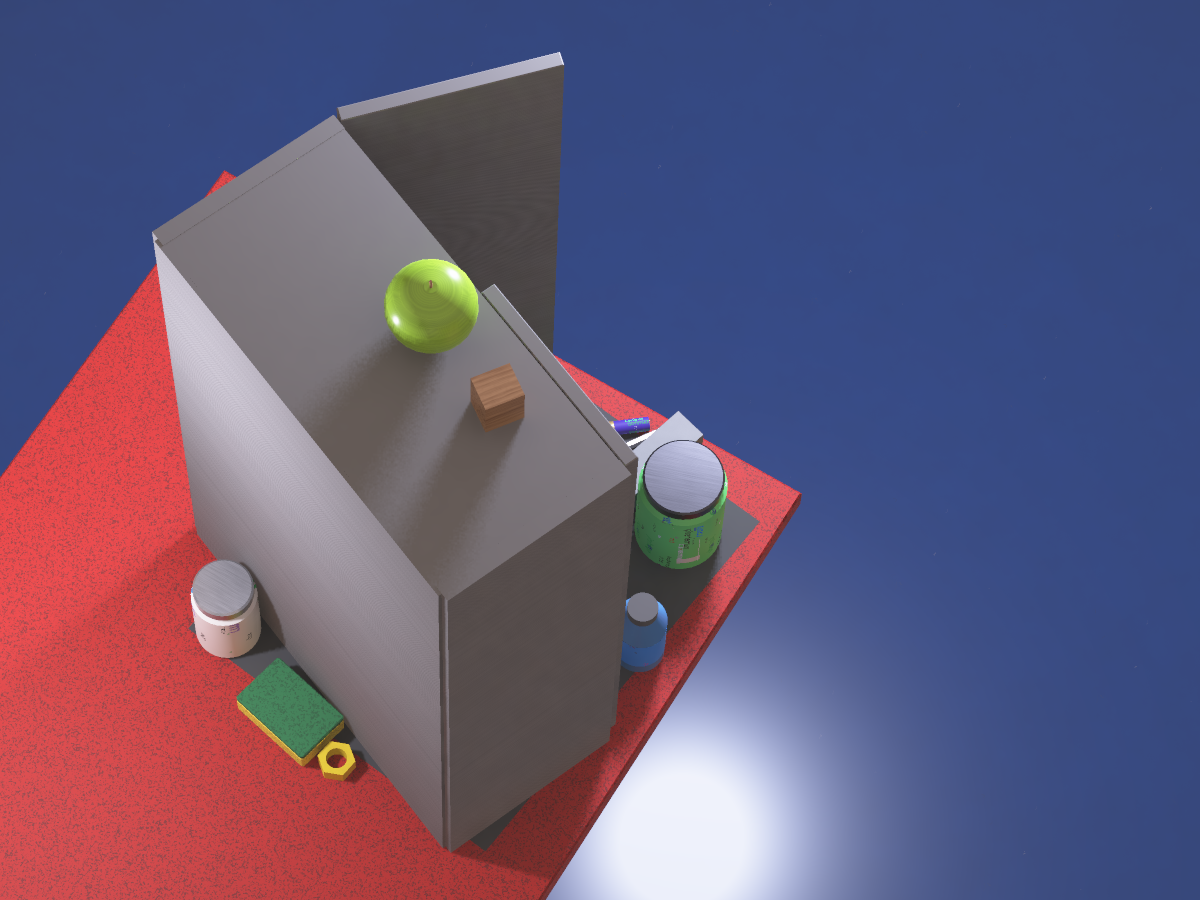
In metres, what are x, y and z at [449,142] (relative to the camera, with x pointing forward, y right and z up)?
(3.866, -0.134, 0.273)

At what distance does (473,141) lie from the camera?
3878 mm

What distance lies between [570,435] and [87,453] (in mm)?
835

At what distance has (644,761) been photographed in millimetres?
5061

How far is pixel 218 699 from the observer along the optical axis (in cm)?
423.1

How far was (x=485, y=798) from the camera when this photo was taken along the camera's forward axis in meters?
4.105

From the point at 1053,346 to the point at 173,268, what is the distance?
182.5 centimetres

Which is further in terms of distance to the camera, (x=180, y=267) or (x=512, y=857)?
(x=512, y=857)

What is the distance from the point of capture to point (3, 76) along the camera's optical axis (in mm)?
5408

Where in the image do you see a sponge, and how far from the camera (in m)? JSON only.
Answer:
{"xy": [290, 711], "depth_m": 4.197}

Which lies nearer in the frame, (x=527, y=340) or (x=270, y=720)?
(x=527, y=340)

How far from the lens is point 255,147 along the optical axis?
5377 millimetres

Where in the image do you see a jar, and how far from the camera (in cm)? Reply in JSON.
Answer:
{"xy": [225, 608], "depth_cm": 415.1}

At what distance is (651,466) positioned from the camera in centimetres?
419.8

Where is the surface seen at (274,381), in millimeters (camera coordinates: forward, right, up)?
(3667, -274, 58)

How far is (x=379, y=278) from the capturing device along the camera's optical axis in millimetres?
3709

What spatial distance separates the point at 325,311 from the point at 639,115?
1.763 metres

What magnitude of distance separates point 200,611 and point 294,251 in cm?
56.7
